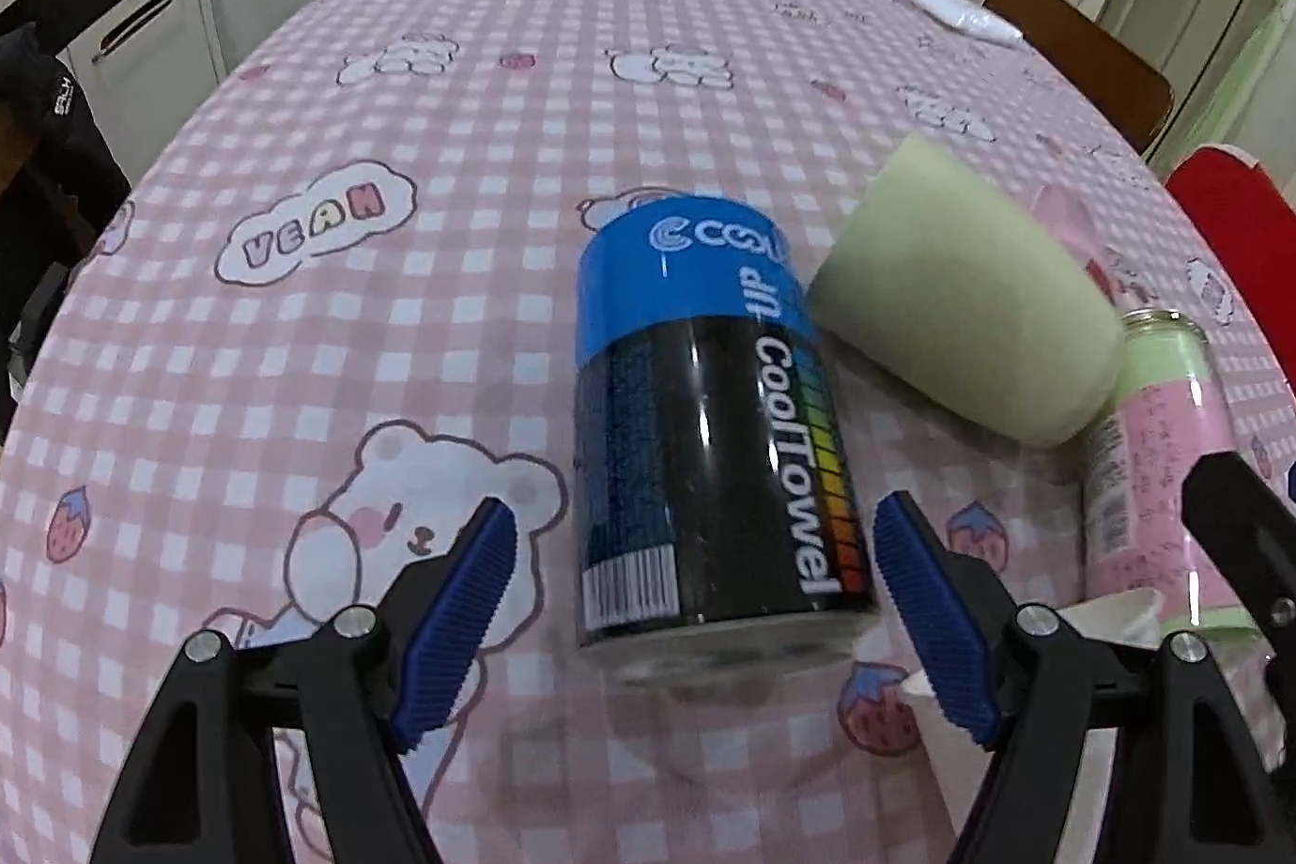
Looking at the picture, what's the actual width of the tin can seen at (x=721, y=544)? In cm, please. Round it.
6 cm
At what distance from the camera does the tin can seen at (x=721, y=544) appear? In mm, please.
96 mm
